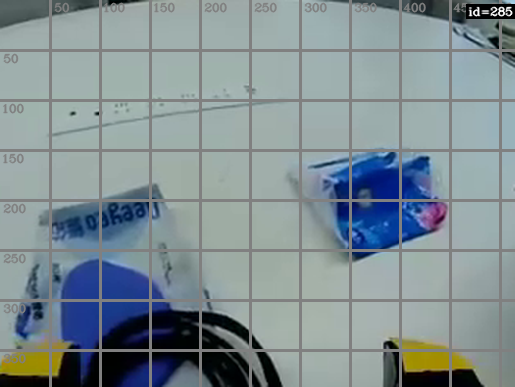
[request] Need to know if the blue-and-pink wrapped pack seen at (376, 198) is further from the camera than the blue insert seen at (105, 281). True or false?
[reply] true
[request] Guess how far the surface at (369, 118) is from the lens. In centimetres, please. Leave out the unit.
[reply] 43.5
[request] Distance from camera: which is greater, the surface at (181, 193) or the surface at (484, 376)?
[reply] surface at (181, 193)
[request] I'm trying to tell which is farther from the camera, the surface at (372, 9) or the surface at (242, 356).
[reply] surface at (372, 9)
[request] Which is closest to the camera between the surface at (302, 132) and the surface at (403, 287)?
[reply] surface at (403, 287)
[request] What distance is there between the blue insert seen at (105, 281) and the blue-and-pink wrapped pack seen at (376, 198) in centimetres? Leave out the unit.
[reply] 23.5
